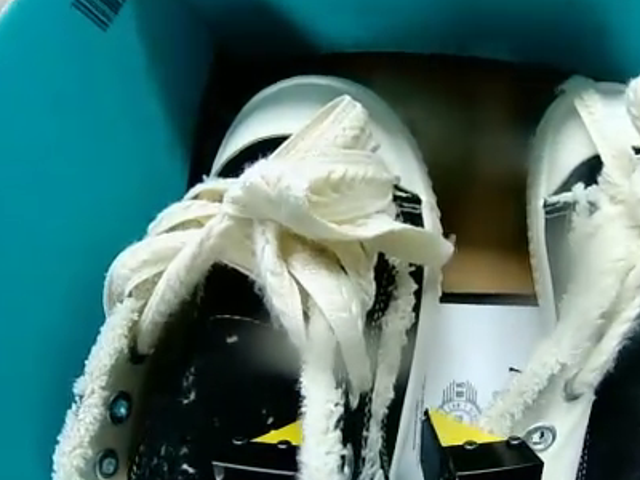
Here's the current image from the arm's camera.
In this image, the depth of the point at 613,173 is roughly 7.1 centimeters.
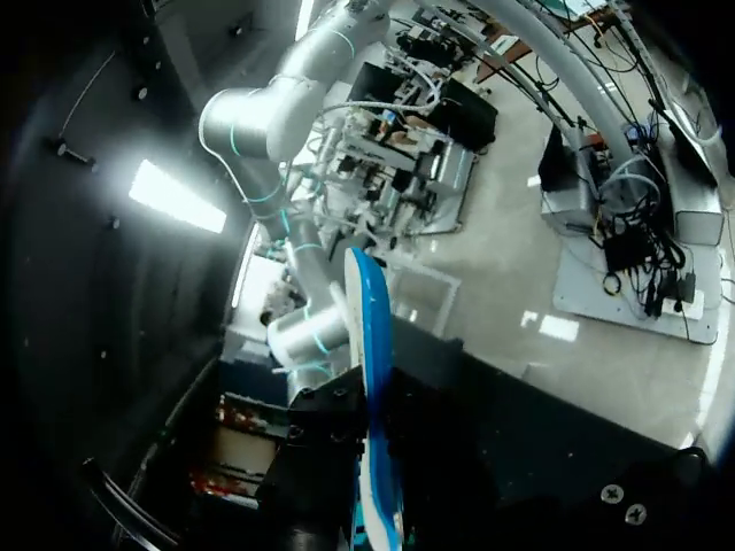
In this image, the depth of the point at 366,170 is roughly 359.8 centimeters.
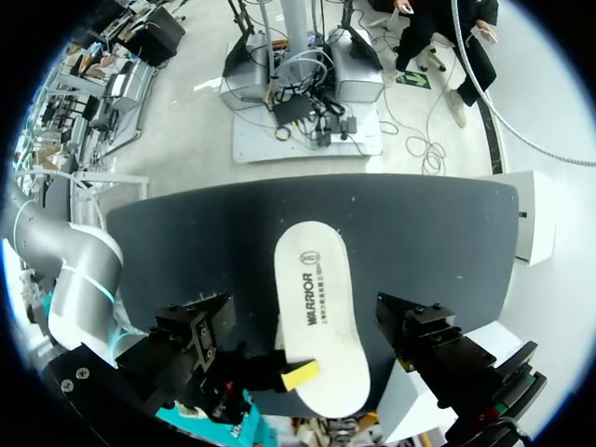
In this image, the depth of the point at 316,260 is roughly 17.1 centimeters.
